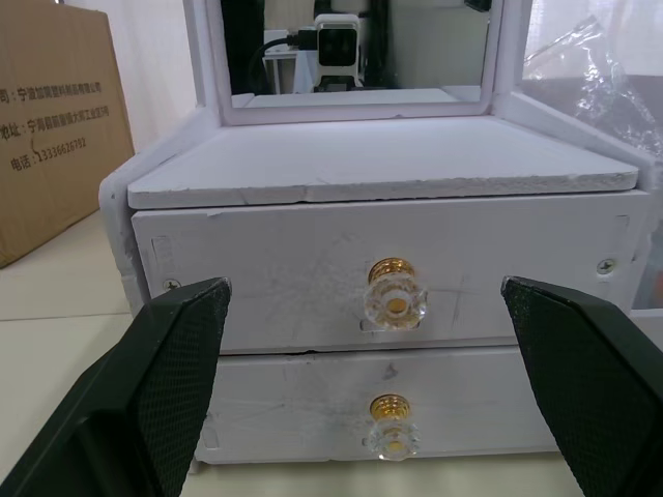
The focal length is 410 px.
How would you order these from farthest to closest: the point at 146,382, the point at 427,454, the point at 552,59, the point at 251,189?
the point at 552,59, the point at 427,454, the point at 251,189, the point at 146,382

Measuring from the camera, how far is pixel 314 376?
0.474 feet

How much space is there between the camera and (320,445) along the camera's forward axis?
0.16 metres

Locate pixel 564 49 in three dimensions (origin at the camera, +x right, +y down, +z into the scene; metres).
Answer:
(0.148, -0.123, 0.255)

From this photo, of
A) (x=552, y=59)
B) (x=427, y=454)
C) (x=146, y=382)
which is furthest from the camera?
(x=552, y=59)

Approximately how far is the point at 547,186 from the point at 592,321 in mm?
60

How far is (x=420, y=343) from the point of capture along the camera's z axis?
0.458 ft

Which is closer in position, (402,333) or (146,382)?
(146,382)

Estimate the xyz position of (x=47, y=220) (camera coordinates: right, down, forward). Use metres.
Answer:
(-0.298, -0.026, 0.428)

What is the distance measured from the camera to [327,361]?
0.14m

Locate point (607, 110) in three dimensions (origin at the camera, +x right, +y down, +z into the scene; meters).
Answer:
(0.178, -0.086, 0.259)

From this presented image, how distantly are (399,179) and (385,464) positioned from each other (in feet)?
0.39

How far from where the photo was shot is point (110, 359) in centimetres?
6.4

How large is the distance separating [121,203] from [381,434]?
11.6cm

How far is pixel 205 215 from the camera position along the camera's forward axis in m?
0.12

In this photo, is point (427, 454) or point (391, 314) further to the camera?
point (427, 454)

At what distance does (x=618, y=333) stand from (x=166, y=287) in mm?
119

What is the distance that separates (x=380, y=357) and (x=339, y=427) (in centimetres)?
3.6

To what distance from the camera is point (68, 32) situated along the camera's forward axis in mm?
469

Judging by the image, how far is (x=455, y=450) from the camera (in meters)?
0.16

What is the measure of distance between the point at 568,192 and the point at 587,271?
0.03 meters

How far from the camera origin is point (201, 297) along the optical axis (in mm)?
84

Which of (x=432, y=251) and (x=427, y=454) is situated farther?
(x=427, y=454)
